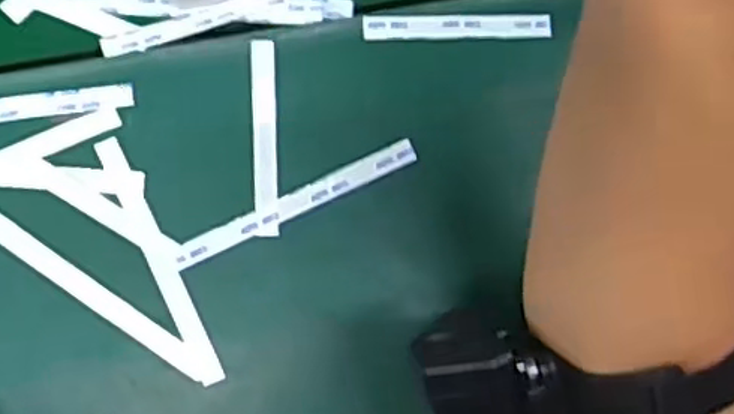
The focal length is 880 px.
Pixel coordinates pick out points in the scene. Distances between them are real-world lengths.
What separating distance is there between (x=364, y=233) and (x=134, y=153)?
11.0cm

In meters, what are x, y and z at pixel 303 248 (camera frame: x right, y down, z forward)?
(-0.029, 0.019, 0.404)

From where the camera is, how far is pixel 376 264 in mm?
406

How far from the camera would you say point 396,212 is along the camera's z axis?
0.405 meters

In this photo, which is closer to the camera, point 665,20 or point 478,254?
point 665,20

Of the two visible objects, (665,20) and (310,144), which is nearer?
(665,20)

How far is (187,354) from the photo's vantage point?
0.392 m

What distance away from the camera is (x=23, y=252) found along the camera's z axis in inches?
15.34

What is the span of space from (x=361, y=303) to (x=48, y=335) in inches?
5.43

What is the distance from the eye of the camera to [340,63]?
0.410 meters

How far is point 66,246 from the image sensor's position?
1.289 ft

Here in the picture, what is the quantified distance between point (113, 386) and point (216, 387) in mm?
44

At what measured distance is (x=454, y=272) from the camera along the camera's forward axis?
402 mm

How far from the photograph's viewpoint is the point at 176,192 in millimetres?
399

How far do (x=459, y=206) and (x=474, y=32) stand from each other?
8.2cm

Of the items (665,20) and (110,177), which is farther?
(110,177)

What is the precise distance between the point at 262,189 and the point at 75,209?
0.082 meters

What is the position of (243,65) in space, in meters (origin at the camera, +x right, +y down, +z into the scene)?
(-0.056, -0.064, 0.403)

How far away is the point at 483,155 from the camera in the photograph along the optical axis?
0.404 metres

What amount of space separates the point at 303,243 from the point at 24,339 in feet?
0.418

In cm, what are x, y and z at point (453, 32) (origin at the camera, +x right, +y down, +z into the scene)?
(4.0, -8.2, 41.2)
